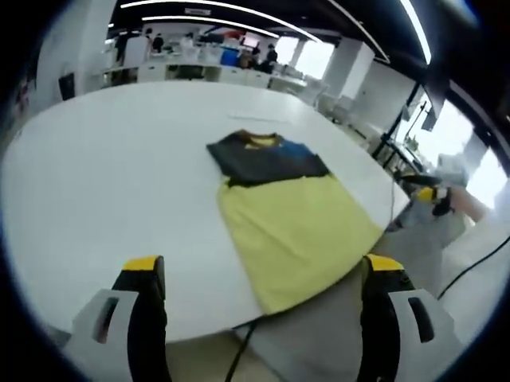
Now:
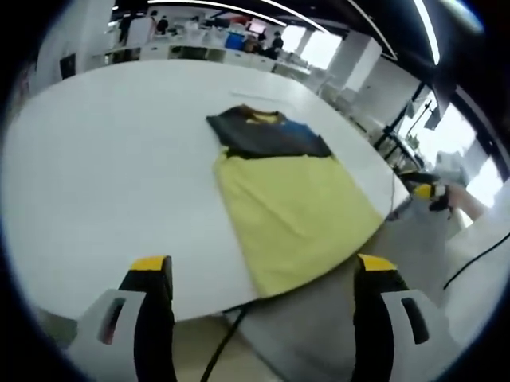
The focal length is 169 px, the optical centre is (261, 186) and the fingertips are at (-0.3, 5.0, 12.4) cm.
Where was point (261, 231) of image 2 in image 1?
[263, 255]
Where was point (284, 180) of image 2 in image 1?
[283, 204]
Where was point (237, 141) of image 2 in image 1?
[238, 169]
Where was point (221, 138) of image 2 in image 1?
[223, 167]
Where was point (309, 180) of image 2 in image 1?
[307, 201]
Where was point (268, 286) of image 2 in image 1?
[272, 304]
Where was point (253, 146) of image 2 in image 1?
[252, 173]
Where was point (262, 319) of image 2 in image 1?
[269, 334]
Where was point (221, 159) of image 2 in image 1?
[223, 189]
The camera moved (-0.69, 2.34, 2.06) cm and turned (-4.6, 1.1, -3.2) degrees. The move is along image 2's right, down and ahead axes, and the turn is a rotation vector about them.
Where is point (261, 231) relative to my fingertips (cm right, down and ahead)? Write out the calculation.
In image 1: (263, 255)
Lens distortion: small
Without the rotation = (263, 255) rotated by (4.6, -1.1, 3.2) degrees = (256, 240)
Disparity in y = 240 - 231 = 9 px, too small to triangulate
Estimated depth ≈ 23.3 cm
Right of the camera = (x - centre x) × depth / focal length = (261 - 261) × 23.3 / 169 = 0.0 cm
Down from the camera = (y - centre y) × depth / focal length = (231 - 186) × 23.3 / 169 = 6.2 cm
From the fingertips = (right, down, depth) - fingertips = (0.0, 6.2, 23.3) - (-0.3, 5.0, 12.4) = (0.3, 1.2, 10.9) cm
If I closed now, would that point be between the fingertips? no
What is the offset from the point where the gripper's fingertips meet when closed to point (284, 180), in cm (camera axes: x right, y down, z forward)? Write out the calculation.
In image 1: (283, 204)
Lens distortion: too large to triangulate
Estimated depth ≈ 31.9 cm
Right of the camera ≈ 4.2 cm
Down from the camera ≈ -1.2 cm
From the fingertips = (right, down, depth) - fingertips = (4.2, -1.2, 31.9) - (-0.3, 5.0, 12.4) = (4.5, -6.2, 19.5) cm
If I closed now, would that point be between the fingertips? no
